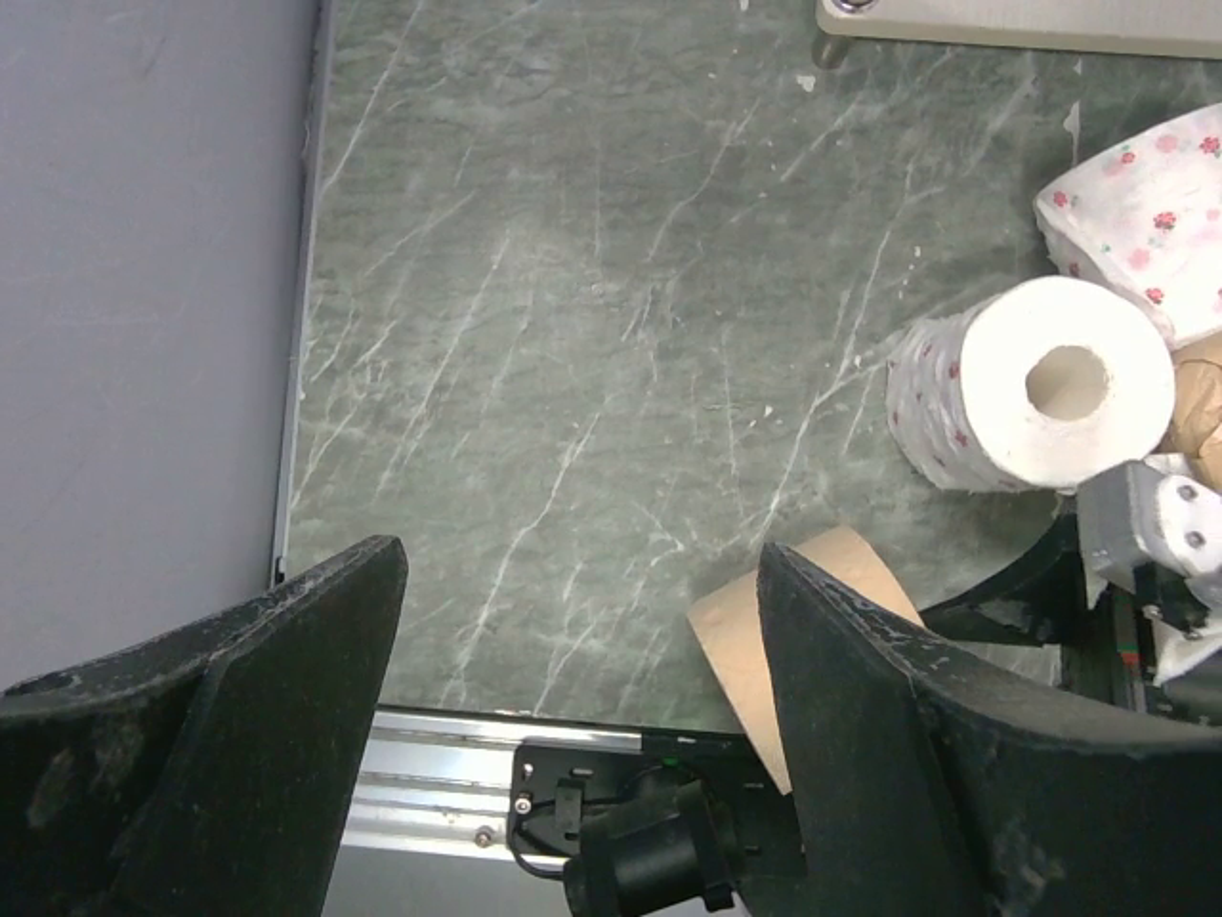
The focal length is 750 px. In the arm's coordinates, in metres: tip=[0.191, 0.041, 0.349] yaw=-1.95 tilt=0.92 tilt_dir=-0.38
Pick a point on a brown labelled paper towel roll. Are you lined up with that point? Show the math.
Brown labelled paper towel roll: at (722, 619)
Going straight down, the gripper lands at: (620, 519)
Offset right in the picture ≈ 0.057 m
Offset up in the picture ≈ -0.055 m
Picture right, in the arm's axes = (cos(yaw), sin(yaw)) = (cos(-1.95), sin(-1.95)) = (-0.370, -0.929)
Picture up, in the arm's axes = (-sin(yaw), cos(yaw)) = (0.929, -0.370)
Move = offset right × picture right + offset up × picture up = 0.057 × (-0.370, -0.929) + (-0.055) × (0.929, -0.370) = (-0.072, -0.033) m
Target = tip + move = (0.191, 0.041) + (-0.072, -0.033) = (0.119, 0.008) m
Length of the move = √((-0.072)² + (-0.033)²) = 0.079 m
Lined up (within 0.02 m)? 0.079 ≥ 0.02, so no
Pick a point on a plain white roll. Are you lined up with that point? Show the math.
Plain white roll: at (1041, 386)
Going straight down, the gripper lands at: (620, 519)
Offset right in the picture ≈ 0.219 m
Offset up in the picture ≈ 0.072 m
Picture right, in the arm's axes = (cos(yaw), sin(yaw)) = (cos(-1.95), sin(-1.95)) = (-0.370, -0.929)
Picture up, in the arm's axes = (-sin(yaw), cos(yaw)) = (0.929, -0.370)
Move = offset right × picture right + offset up × picture up = 0.219 × (-0.370, -0.929) + 0.072 × (0.929, -0.370) = (-0.014, -0.230) m
Target = tip + move = (0.191, 0.041) + (-0.014, -0.230) = (0.177, -0.189) m
Length of the move = √((-0.014)² + (-0.230)²) = 0.230 m
Lined up (within 0.02 m)? 0.230 ≥ 0.02, so no
